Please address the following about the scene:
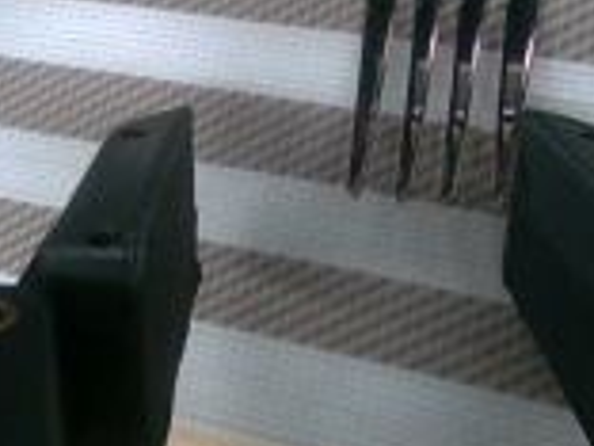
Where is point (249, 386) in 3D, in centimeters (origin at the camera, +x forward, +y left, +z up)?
(11.9, 0.7, -2.3)

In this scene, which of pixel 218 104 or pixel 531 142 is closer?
pixel 531 142

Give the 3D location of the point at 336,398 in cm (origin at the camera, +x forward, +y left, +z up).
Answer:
(11.6, -0.5, -2.4)

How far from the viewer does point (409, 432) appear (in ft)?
0.371

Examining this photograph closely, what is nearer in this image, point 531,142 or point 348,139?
point 531,142

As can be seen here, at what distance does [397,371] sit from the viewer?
0.375ft

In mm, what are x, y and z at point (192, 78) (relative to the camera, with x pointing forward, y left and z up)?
(126, 16, 22)

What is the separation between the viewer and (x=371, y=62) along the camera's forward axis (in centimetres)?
11.9

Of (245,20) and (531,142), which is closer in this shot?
(531,142)

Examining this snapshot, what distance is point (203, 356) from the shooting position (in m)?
0.121

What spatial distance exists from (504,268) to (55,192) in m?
0.068

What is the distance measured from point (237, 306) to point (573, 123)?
54 mm

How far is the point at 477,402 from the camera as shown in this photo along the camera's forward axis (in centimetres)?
11.2

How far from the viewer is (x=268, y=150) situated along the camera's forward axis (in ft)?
0.400

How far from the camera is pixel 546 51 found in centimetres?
11.4

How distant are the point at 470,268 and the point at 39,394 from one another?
0.226ft

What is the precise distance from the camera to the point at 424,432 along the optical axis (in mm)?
113

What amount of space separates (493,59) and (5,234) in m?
0.079

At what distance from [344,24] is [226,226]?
35 millimetres

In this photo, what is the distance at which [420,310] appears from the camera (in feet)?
0.375
